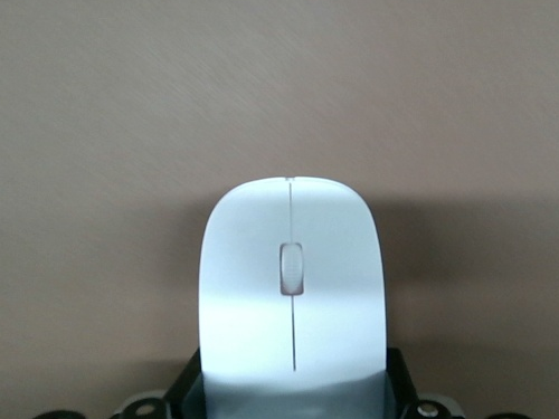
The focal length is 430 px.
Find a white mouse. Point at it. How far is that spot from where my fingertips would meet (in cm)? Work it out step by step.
Where the fingertips would meet: at (298, 368), depth ≈ 16.4 cm
White mouse: at (293, 320), depth ≈ 13.0 cm
Ahead = object depth - fingertip depth = 13.0 - 16.4 = -3.4 cm
Right of the fingertips ≈ 0.1 cm
Down from the fingertips ≈ -2.8 cm
Straight-line distance = √(ahead² + right² + down²) = √((-3.4)² + 0.1² + (-2.8)²) = 4.4 cm
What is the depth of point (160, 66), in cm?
14.7
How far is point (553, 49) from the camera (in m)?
0.154
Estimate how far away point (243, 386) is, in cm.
12.9
